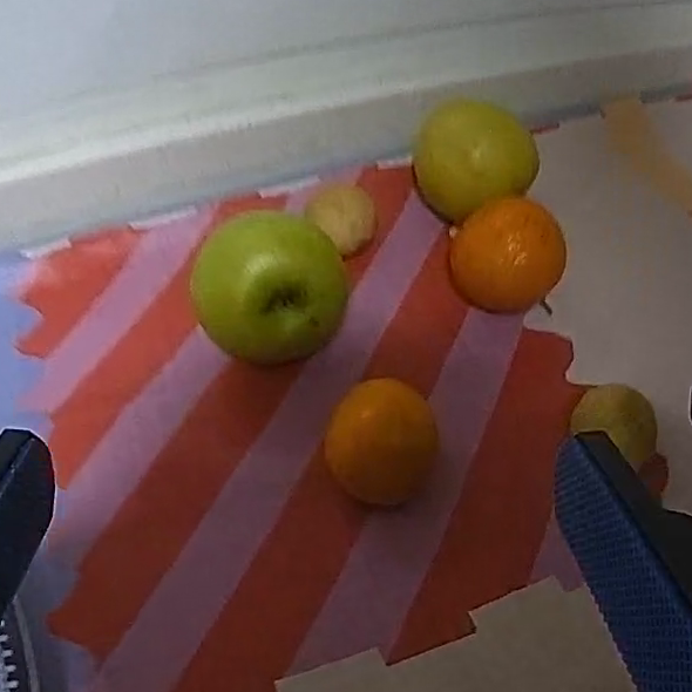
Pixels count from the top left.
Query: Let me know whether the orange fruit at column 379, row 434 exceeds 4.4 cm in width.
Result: No.
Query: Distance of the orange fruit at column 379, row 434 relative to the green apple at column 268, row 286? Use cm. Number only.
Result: 5.6
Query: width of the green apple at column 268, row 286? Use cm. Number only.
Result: 4.8
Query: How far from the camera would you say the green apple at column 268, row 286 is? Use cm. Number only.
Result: 21.3
